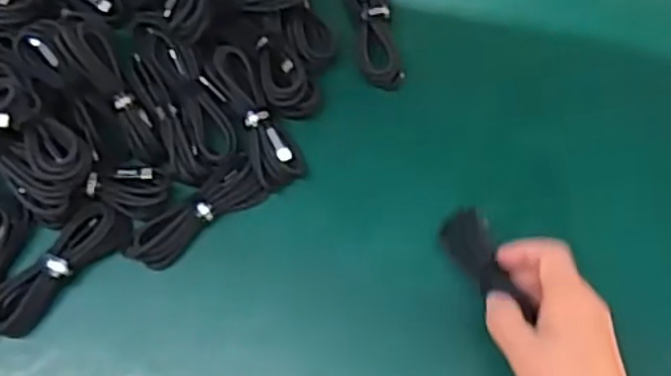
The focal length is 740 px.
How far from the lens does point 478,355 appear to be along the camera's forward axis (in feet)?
1.670

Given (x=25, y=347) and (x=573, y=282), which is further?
(x=25, y=347)

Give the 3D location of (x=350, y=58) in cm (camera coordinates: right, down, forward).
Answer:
(1.3, -10.2, 58.2)

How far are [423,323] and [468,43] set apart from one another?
0.735 feet

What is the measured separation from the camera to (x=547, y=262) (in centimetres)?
45.7

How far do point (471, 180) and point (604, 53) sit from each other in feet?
0.510

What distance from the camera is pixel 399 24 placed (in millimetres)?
595

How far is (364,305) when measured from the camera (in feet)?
1.733

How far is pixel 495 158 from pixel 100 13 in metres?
0.325

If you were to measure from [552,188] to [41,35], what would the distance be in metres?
0.379

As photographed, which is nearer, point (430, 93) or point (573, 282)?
point (573, 282)

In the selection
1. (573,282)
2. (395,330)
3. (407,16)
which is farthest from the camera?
(407,16)

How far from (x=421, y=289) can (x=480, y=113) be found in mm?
141

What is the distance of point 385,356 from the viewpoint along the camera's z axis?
51.9 centimetres

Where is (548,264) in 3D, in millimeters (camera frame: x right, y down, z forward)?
(134, 48, 456)

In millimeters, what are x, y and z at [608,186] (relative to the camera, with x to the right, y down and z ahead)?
(198, -1, 522)

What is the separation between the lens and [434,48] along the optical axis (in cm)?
58.2

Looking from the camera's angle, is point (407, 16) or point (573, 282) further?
point (407, 16)

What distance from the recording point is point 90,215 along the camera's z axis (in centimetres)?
54.6

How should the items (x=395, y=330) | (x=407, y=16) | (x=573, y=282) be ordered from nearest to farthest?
(x=573, y=282) → (x=395, y=330) → (x=407, y=16)

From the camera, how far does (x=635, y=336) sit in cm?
50.4

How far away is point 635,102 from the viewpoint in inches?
21.46

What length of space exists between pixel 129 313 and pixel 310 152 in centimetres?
17.3
